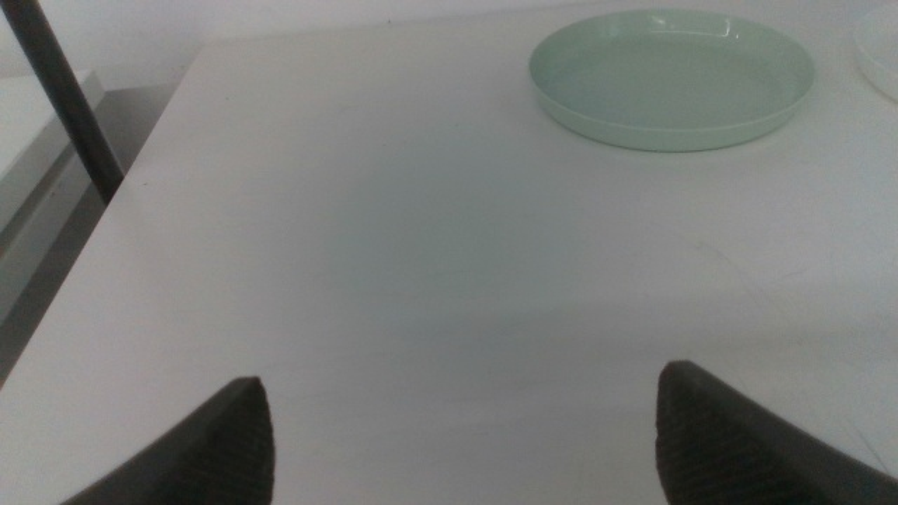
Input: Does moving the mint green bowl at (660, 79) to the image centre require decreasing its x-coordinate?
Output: yes
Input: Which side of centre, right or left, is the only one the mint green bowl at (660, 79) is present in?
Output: right
